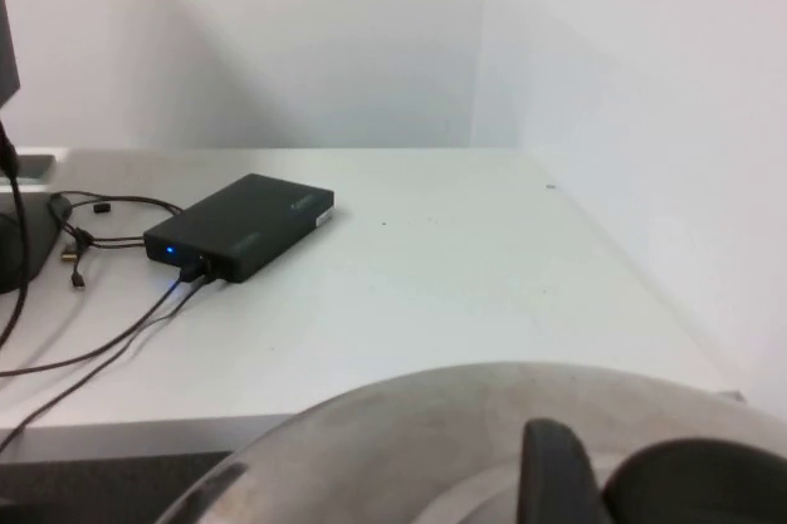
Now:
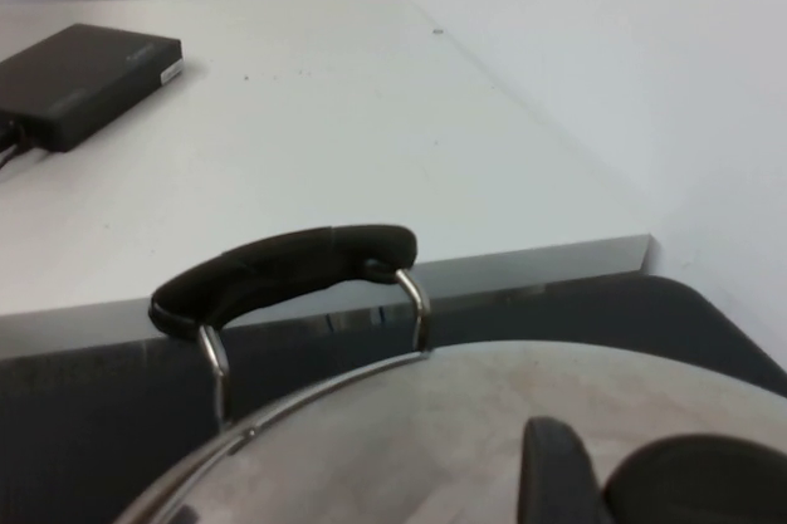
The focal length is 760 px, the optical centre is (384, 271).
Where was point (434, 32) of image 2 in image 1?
[547, 186]
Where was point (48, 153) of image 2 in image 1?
[226, 284]
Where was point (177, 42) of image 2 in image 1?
[331, 192]
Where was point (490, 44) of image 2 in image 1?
[599, 204]
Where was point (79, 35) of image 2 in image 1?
[253, 184]
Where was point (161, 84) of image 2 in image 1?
[316, 227]
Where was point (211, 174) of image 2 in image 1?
[355, 308]
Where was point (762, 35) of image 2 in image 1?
out of view
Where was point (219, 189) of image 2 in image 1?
[360, 322]
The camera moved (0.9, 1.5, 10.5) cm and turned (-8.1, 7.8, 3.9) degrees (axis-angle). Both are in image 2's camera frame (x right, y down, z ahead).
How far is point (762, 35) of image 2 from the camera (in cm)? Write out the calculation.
In image 1: out of view, so can't triangulate
Estimated depth ≈ 43.0 cm
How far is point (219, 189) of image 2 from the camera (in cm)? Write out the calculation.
In image 1: (360, 322)
Lens distortion: small
Corrected for the turn = (360, 322) rotated by (8.1, -7.8, -3.9) degrees = (255, 219)
Parallax in x = 255 − 219 = 36 px
Pixels from centre = 255 − 384 = -129 px
Depth = (focal length × move right − pixels from centre × move ahead) / parallax = (760 × 0.9 − (-129) × 10.5) / 36 = (684 − (-1354.5)) / 36 = 2038.5 / 36 = 56.6 cm
